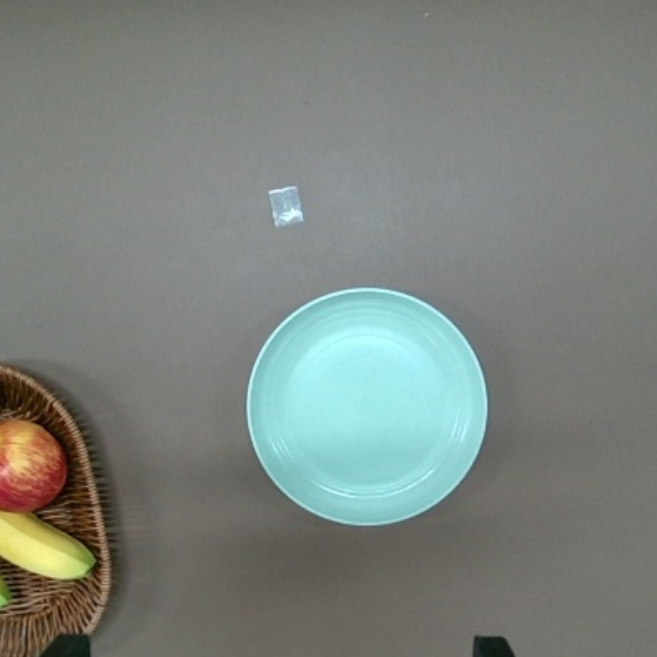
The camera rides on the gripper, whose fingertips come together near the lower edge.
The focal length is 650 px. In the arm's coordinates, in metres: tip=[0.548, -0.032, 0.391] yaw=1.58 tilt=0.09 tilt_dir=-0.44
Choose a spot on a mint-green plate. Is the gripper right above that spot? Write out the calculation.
Mint-green plate: at (365, 403)
Going straight down, the gripper lands at: (330, 402)
Error right in the image ≈ 0.029 m
Error up in the image ≈ -0.001 m
Image right, in the arm's axes = (cos(yaw), sin(yaw)) = (cos(1.58), sin(1.58)) = (-0.009, 1.000)
Image up, in the arm's axes = (-sin(yaw), cos(yaw)) = (-1.000, -0.009)
Move = error right × image right + error up × image up = 0.029 × (-0.009, 1.000) + (-0.001) × (-1.000, -0.009) = (0.001, 0.029) m
Goal = tip + move = (0.548, -0.032) + (0.001, 0.029) = (0.549, -0.003) m
Length of the move = √(0.001² + 0.029²) = 0.029 m
Lined up (within 0.02 m)? 0.029 ≥ 0.02, so no
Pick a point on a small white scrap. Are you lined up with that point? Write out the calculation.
Small white scrap: at (288, 215)
Going straight down, the gripper lands at: (330, 402)
Error right in the image ≈ -0.032 m
Error up in the image ≈ 0.156 m
Image right, in the arm's axes = (cos(yaw), sin(yaw)) = (cos(1.58), sin(1.58)) = (-0.009, 1.000)
Image up, in the arm's axes = (-sin(yaw), cos(yaw)) = (-1.000, -0.009)
Move = error right × image right + error up × image up = -0.032 × (-0.009, 1.000) + 0.156 × (-1.000, -0.009) = (-0.156, -0.033) m
Goal = tip + move = (0.548, -0.032) + (-0.156, -0.033) = (0.392, -0.065) m
Length of the move = √((-0.156)² + (-0.033)²) = 0.159 m
Lined up (within 0.02 m)? 0.159 ≥ 0.02, so no
